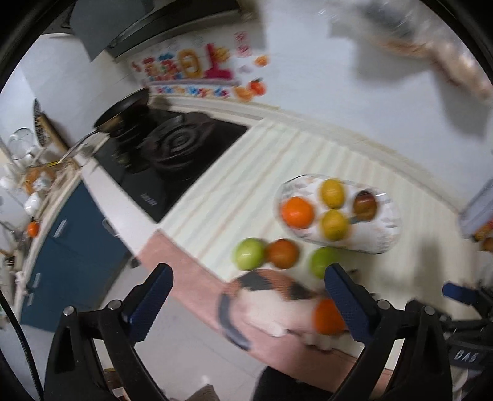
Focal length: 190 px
From the image, the width of the dark orange fruit at column 282, row 253 is estimated at 60 mm.
Comparing the cat-shaped mat at column 265, row 296 with the black stove at column 173, row 154, the object at greater depth is the black stove.
The patterned oval plate at column 382, row 237 is at a depth of 325 mm.
Seen from the camera, of the brown-red fruit at column 364, row 205 and the pan at column 123, row 113 the further one is the pan.
